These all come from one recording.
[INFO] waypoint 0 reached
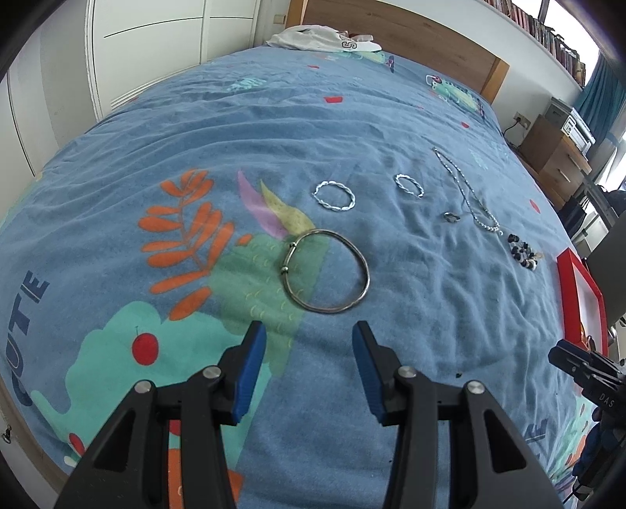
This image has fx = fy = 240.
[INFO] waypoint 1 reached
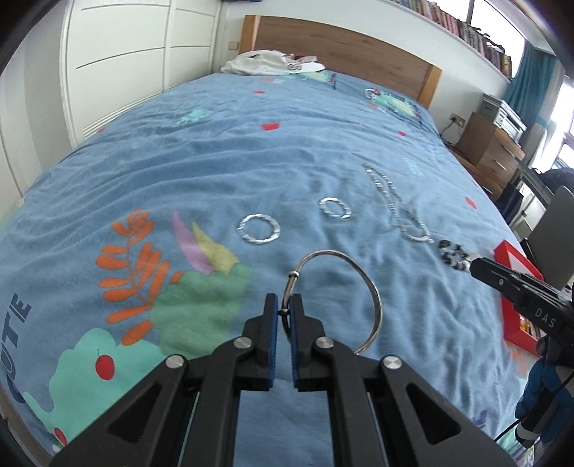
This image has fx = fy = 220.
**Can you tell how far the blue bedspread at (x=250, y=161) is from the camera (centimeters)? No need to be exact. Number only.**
30

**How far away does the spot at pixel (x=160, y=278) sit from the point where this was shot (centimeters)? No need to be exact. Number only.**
18

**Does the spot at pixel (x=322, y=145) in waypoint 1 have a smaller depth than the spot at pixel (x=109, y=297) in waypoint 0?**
No

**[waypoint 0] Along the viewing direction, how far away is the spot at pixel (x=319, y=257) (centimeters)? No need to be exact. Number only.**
19

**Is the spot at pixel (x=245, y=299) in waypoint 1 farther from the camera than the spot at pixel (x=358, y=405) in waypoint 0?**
Yes

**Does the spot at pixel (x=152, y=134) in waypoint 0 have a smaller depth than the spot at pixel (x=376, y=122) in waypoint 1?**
Yes

